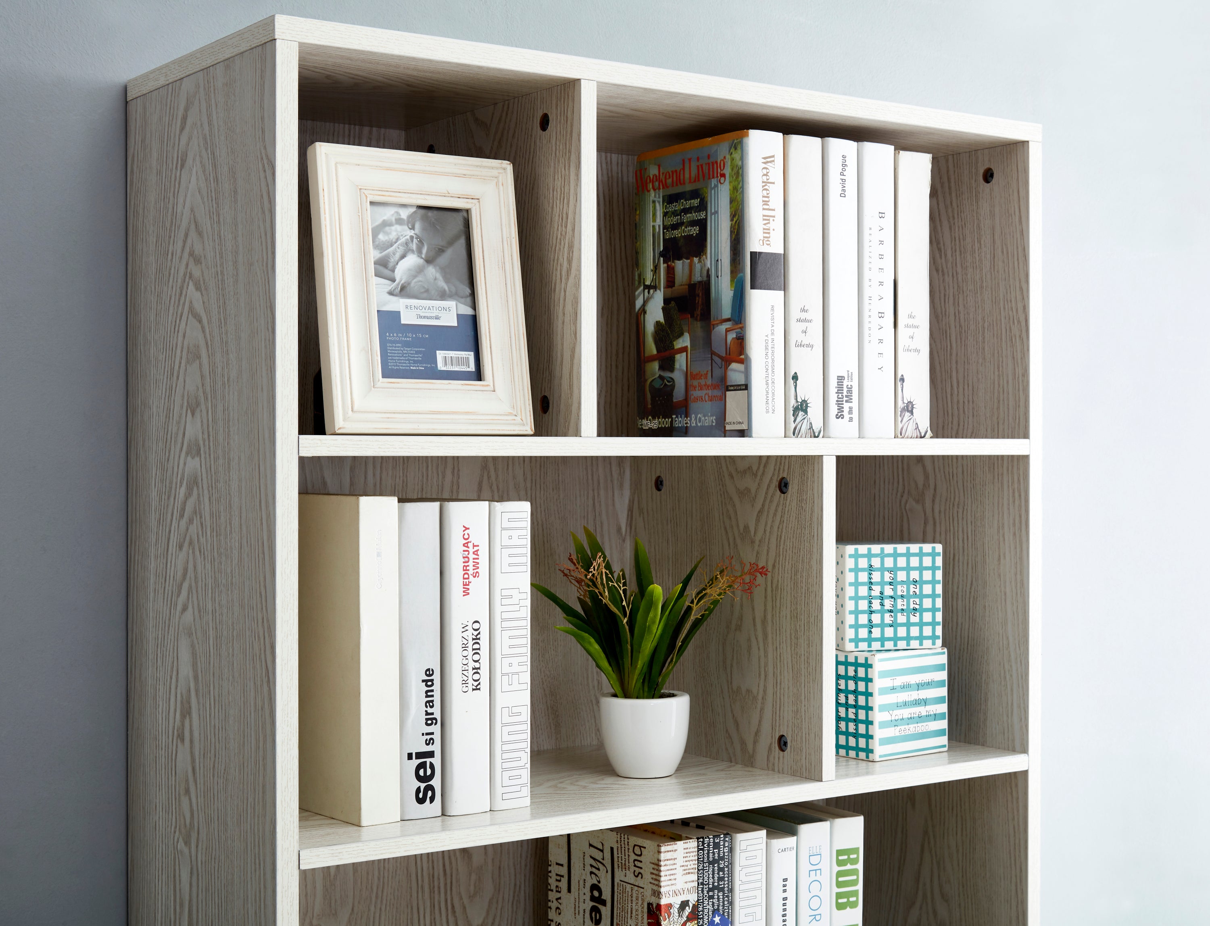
What depth would a depth sensor at the camera report for the teal grid patterned box at (891, 703)? It's about 186 centimeters away.
Which thing is bigger actually, the cream colored book at (350, 658) or the bookshelf top panel at (628, 88)? That's the bookshelf top panel.
In the real world, how wide is the white ceramic pot at (645, 734)? 8 centimeters or so.
dist the white ceramic pot at (645, 734) to the teal grid patterned box at (891, 703)? Best guess: 26 centimeters.
I'm curious how wide the teal grid patterned box at (891, 703) is. Around 10 centimeters across.
Give an estimate of the distance between the bookshelf top panel at (628, 88) and the cream colored book at (350, 658). Straight line: 53 centimeters.
